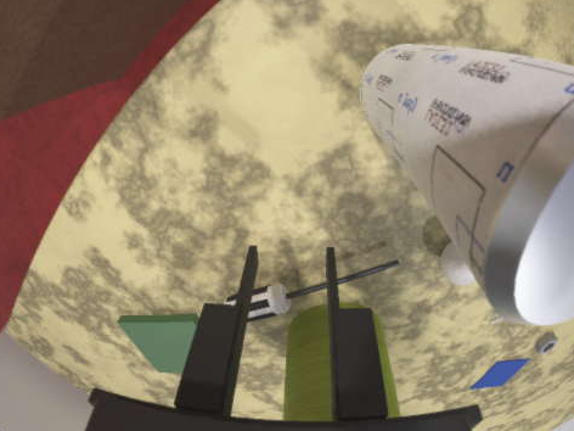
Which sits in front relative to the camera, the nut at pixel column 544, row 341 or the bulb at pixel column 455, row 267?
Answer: bulb
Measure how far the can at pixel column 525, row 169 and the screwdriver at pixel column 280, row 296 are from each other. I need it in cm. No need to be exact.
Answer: 18
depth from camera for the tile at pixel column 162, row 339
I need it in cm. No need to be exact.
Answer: 25
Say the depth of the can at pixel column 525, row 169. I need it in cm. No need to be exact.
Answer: 3
